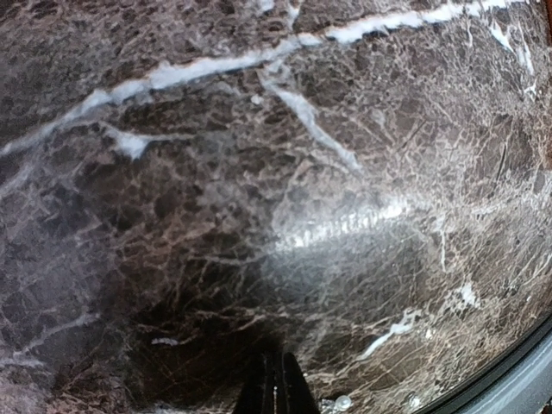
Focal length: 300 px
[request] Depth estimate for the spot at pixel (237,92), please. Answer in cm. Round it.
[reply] About 7 cm.
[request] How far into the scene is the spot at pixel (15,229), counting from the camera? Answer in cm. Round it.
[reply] It's about 6 cm away.
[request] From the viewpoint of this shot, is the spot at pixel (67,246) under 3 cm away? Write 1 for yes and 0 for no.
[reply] 0
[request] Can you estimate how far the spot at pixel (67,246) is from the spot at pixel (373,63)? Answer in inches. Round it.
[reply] 4 in or so.
